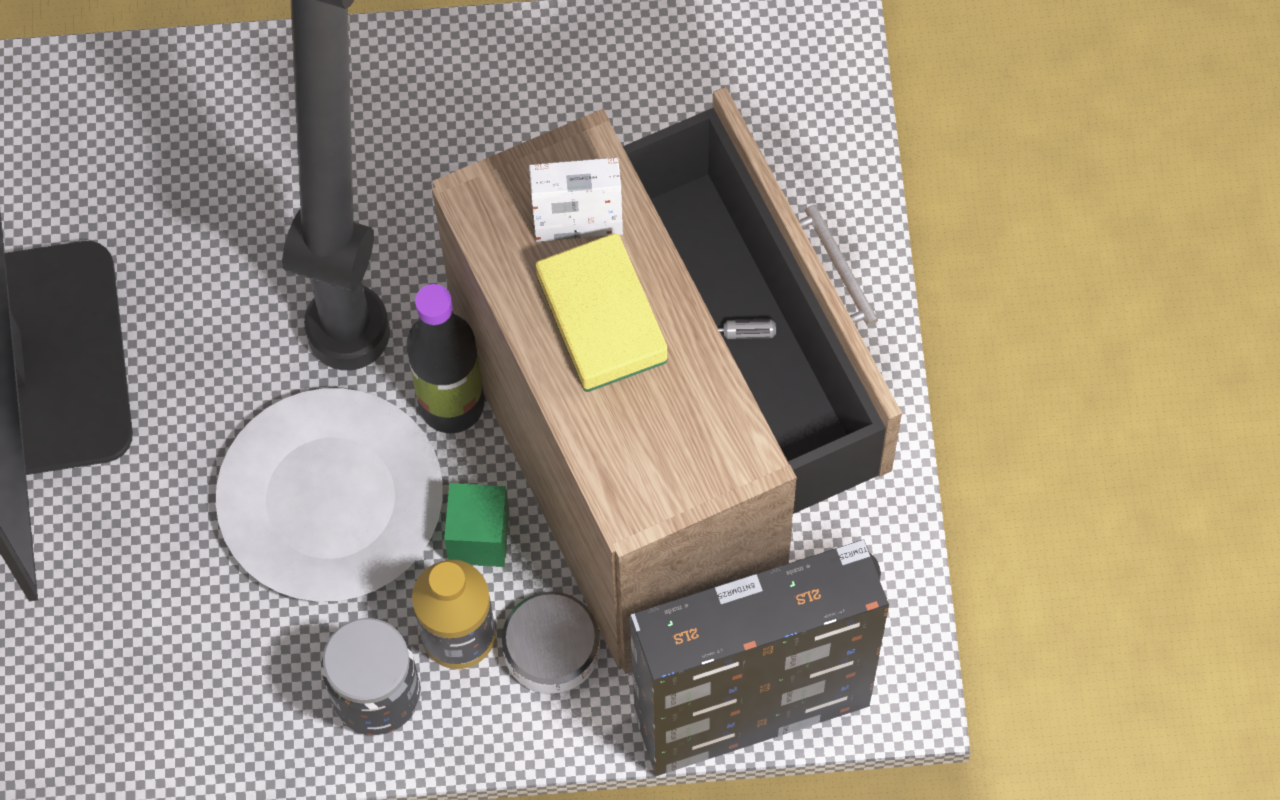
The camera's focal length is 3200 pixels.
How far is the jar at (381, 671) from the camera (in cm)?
267.3
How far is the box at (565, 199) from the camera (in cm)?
253.8
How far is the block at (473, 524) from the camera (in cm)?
278.0
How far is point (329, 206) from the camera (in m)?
2.672
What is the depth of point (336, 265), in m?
2.730
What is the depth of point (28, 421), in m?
2.892
